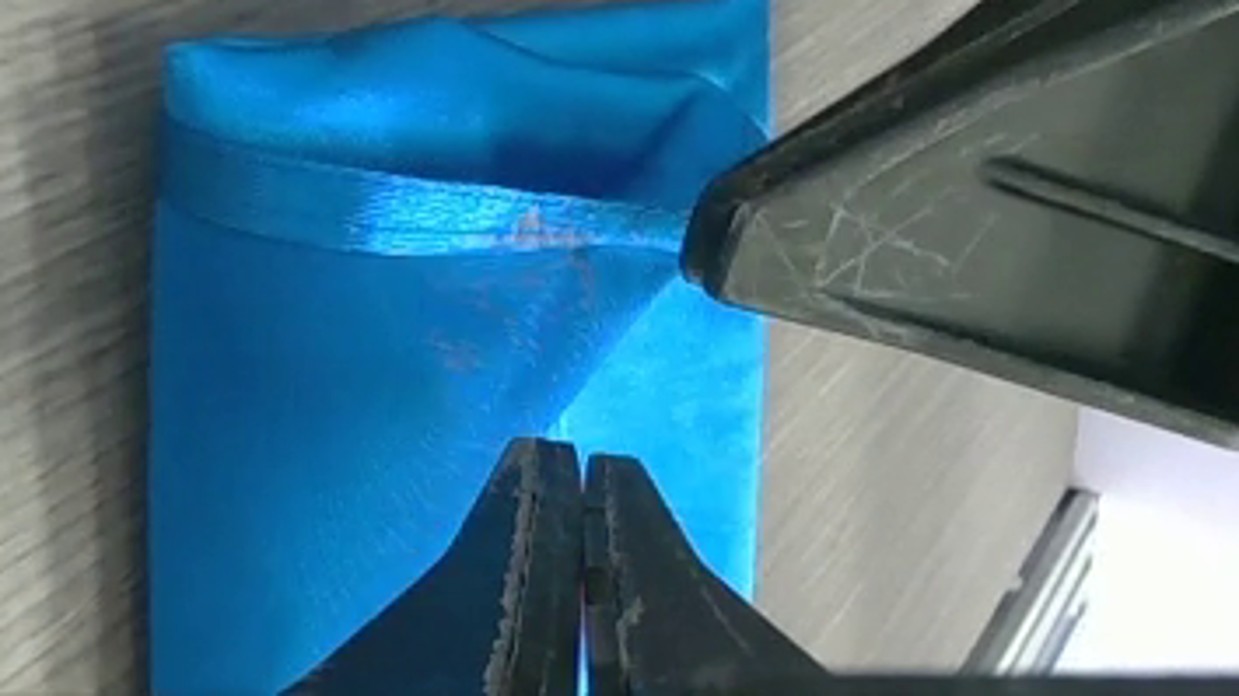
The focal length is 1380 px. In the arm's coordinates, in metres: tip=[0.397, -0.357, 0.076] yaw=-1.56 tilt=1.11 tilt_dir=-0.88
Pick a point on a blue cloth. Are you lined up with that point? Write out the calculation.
Blue cloth: pixel (418, 218)
Where the gripper would land, going straight down: (385, 425)
Error right in the picture ~ 0.003 m
Error up in the picture ~ 0.025 m
Picture right, in the arm's axes = (cos(yaw), sin(yaw)) = (cos(-1.56), sin(-1.56)) = (0.011, -1.000)
Picture up, in the arm's axes = (-sin(yaw), cos(yaw)) = (1.000, 0.011)
Move = error right * picture right + error up * picture up = 0.003 * (0.011, -1.000) + 0.025 * (1.000, 0.011) = (0.025, -0.003) m
Target = tip + move = (0.397, -0.357) + (0.025, -0.003) = (0.422, -0.360) m
Length of the move = sqrt(0.025**2 + (-0.003)**2) = 0.025 m
Lined up (within 0.02 m)? 0.025 >= 0.02, so no
